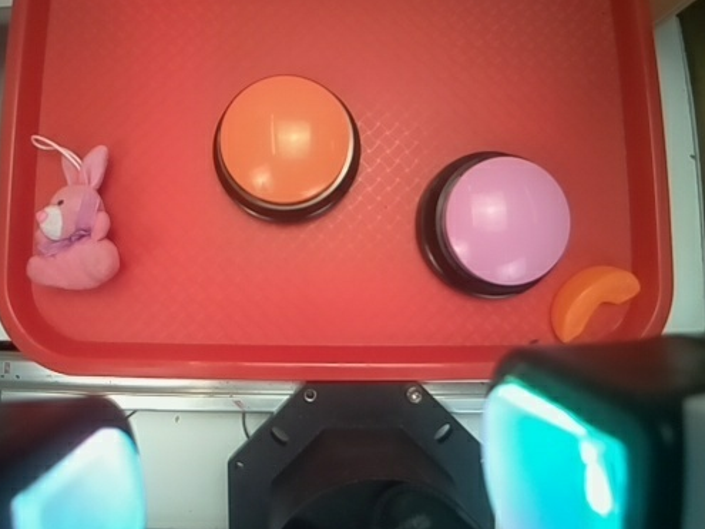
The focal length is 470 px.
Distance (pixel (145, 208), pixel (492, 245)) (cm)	20.3
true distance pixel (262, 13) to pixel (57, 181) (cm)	16.5
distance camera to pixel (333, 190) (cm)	25.7
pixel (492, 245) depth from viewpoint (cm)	25.7
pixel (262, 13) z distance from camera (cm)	28.6
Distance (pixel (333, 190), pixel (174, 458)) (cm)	18.5
